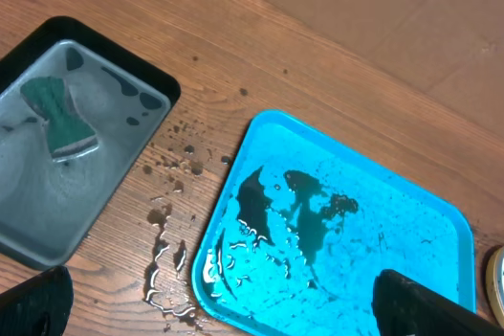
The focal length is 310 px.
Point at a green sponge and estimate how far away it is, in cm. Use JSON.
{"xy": [70, 133], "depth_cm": 34.4}
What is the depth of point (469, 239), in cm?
49.5
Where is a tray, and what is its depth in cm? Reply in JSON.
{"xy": [16, 192], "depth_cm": 32.7}
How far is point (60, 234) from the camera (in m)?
0.326
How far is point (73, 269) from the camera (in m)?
0.323
